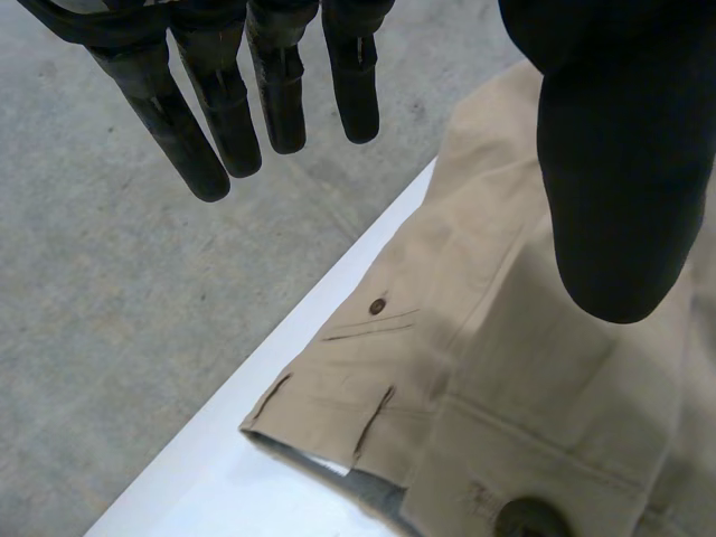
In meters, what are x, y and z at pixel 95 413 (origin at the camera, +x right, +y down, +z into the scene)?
(-0.322, 0.173, 0.533)

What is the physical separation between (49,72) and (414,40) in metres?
0.484

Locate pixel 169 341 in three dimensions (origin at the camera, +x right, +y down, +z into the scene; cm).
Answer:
(-24.3, 8.9, 56.0)

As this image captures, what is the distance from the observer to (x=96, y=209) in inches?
20.33

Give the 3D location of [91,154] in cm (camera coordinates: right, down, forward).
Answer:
(-31.3, -13.7, 51.0)

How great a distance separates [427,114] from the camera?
684 millimetres

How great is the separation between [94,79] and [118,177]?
113mm

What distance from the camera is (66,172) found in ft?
1.644

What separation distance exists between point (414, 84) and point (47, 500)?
74.0 centimetres

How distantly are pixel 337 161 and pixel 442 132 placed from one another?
0.611ft

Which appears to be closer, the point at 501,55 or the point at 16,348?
the point at 16,348

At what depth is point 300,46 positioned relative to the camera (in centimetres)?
60.0

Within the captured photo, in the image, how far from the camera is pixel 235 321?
59.1cm

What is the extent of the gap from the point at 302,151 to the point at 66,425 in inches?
17.88

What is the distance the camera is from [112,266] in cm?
52.8

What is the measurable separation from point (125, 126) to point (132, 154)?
0.033 meters

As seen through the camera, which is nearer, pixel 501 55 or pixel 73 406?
pixel 73 406

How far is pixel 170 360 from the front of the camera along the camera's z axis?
1.844ft

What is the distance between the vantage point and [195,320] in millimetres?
571

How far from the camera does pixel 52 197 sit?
49.8 cm
